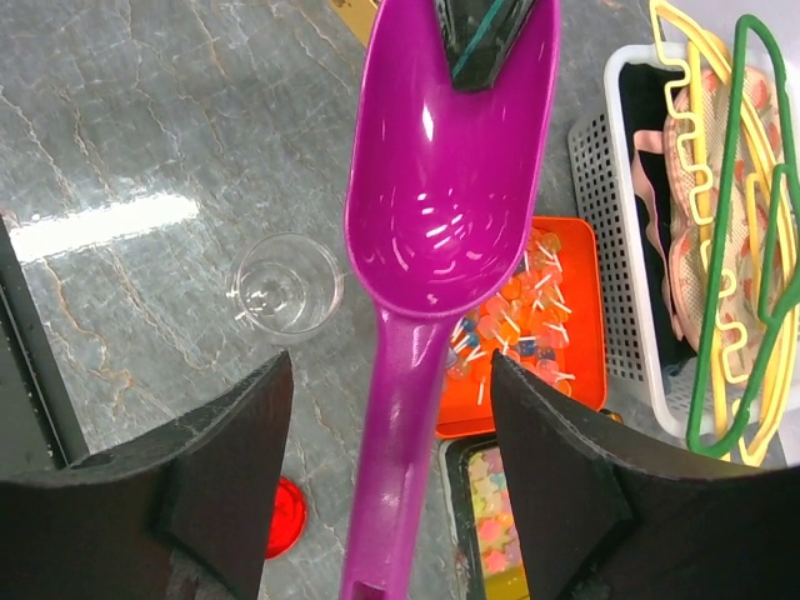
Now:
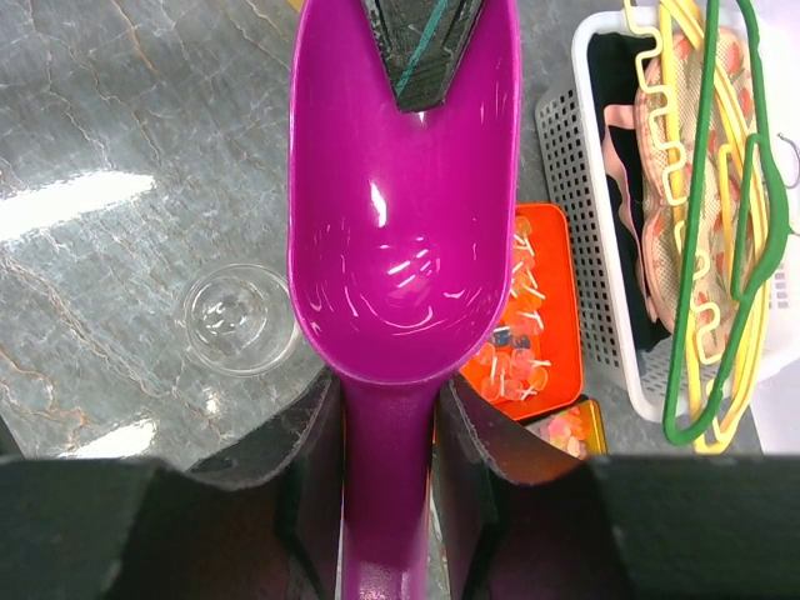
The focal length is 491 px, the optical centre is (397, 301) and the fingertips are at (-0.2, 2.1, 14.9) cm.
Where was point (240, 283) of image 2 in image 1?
[283, 270]
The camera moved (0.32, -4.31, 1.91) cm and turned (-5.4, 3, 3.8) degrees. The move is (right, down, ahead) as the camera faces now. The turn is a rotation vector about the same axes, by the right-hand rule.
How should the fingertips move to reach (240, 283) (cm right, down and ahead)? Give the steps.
Same point in image 1: (283, 270)
Lens distortion: small
With the camera's turn undone = (283, 270) rotated by (5.4, -3, -3.8) degrees = (251, 231)
Parallax in y = 231 - 283 = -52 px
Pixels from centre = 231 - 301 = -70 px
Depth = (focal length × move down - pixels from centre × move ahead) / parallax = (491 × (-4.31) - (-70) × 1.91) / (-52) = (-2116.21 - (-133.7)) / (-52) = -1982.51 / (-52) = 38.1 cm
Right of the camera = (x - centre x) × depth / focal length = (240 - 397) × 38.1 / 491 = -12.2 cm
Down from the camera = (y - centre y) × depth / focal length = (283 - 301) × 38.1 / 491 = -1.4 cm
Offset = (right, down, depth) - fingertips = (-12.2, -1.4, 38.1) - (-0.2, 2.1, 14.9) = (-12.0, -3.5, 23.2) cm
Between the fingers? no
